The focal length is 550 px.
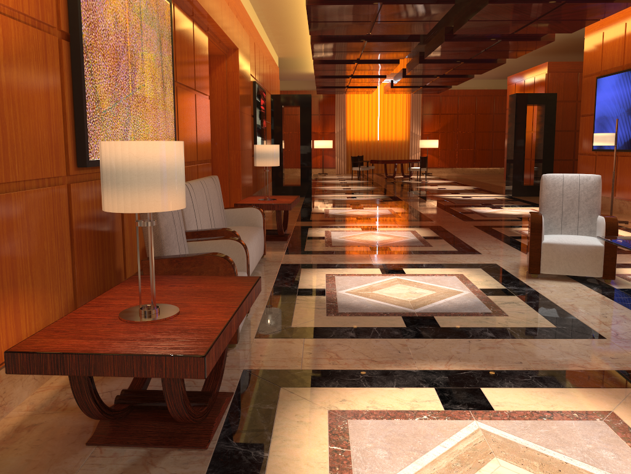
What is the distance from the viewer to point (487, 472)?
2.10m

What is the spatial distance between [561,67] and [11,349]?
15819mm

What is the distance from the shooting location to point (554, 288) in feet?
15.7

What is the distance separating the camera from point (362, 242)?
23.3ft

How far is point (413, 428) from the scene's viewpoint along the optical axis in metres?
2.43

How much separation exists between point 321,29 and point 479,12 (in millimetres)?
2716

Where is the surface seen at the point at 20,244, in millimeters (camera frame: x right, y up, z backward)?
(-1405, -138, -2603)

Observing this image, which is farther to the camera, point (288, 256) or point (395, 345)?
point (288, 256)

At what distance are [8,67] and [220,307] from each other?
1467mm

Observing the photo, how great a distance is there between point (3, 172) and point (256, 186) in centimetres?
925

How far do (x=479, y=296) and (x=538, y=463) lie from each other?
8.07 feet

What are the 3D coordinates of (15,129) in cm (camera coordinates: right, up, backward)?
(-141, 40, -256)

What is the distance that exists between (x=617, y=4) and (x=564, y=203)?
4.36 meters

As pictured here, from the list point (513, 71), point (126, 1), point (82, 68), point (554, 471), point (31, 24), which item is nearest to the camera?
point (554, 471)

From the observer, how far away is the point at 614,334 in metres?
3.64

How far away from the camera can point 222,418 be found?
253 centimetres

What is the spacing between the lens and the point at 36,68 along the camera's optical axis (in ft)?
9.01

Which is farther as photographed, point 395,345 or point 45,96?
point 395,345

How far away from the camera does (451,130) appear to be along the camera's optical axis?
80.9 feet

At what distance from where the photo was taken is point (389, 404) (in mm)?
2658

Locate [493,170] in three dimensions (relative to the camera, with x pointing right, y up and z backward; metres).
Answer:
(8.14, 2.03, -24.92)

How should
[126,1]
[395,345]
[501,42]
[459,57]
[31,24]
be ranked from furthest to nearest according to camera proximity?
1. [459,57]
2. [501,42]
3. [126,1]
4. [395,345]
5. [31,24]

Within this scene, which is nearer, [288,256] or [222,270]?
[222,270]
